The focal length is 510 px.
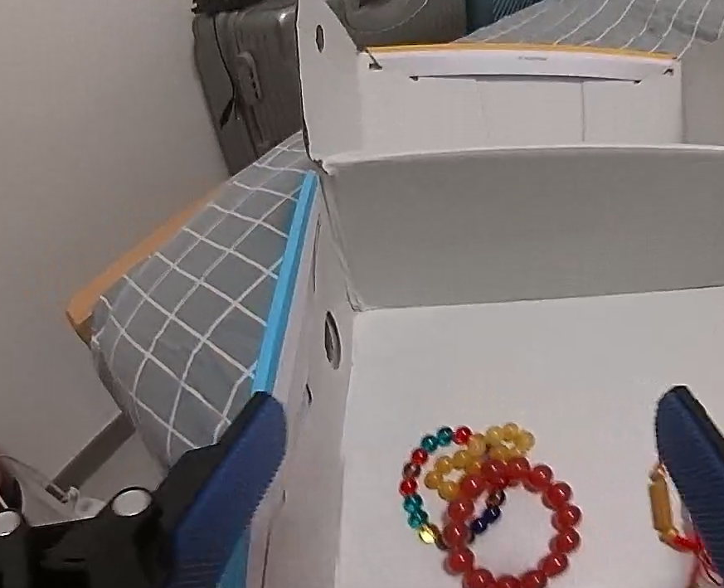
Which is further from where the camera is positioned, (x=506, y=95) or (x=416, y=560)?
(x=506, y=95)

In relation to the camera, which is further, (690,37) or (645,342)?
(690,37)

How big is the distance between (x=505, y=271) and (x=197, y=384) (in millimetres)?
225

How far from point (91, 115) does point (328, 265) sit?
0.65m

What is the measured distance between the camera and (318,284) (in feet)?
0.89

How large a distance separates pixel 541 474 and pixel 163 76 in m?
0.81

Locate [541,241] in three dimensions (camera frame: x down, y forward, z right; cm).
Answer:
(-3.2, 30.2, 11.1)

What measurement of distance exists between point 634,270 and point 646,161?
0.09 metres

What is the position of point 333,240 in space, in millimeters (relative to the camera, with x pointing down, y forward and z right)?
(-32, 309, -17)

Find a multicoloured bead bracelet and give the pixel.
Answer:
[410, 487]

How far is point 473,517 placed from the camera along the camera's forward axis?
239mm

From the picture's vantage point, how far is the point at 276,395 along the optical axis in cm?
19.0

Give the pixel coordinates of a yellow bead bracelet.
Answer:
[485, 450]

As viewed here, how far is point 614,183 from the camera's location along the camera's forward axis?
0.27 metres

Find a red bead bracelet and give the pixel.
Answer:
[513,529]

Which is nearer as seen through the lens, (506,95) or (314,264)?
(314,264)

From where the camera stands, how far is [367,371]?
32.4cm

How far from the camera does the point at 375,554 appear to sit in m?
0.24

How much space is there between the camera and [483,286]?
1.095ft

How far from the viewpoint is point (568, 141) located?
0.46 meters
